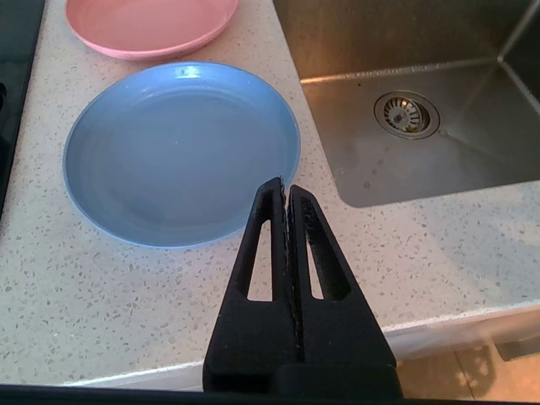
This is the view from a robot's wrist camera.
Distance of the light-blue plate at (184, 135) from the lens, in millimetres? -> ~336 millimetres
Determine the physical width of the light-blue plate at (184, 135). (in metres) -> ~0.189 metres
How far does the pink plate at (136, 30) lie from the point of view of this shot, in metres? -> ~0.415 metres
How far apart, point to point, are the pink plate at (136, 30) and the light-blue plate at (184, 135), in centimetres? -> ~17.2 centimetres
